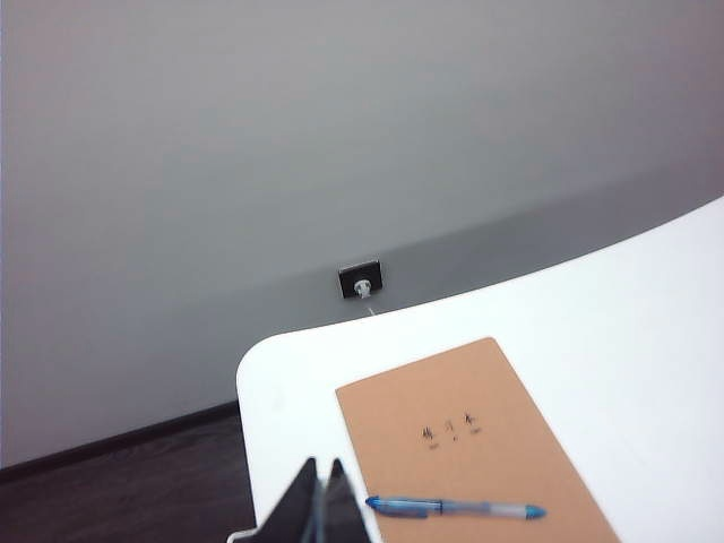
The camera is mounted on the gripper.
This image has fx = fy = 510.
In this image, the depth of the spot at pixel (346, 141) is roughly 0.833 m.
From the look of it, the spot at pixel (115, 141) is 0.730 m from the camera.
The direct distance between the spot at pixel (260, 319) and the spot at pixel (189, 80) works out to 0.520 m.
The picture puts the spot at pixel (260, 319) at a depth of 1.076 m.
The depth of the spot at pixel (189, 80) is 0.700 m.
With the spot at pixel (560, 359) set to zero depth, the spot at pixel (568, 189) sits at 0.516 m.
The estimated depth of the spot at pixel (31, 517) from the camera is 1.189 m.
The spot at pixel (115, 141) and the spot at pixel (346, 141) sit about 0.338 m from each other.
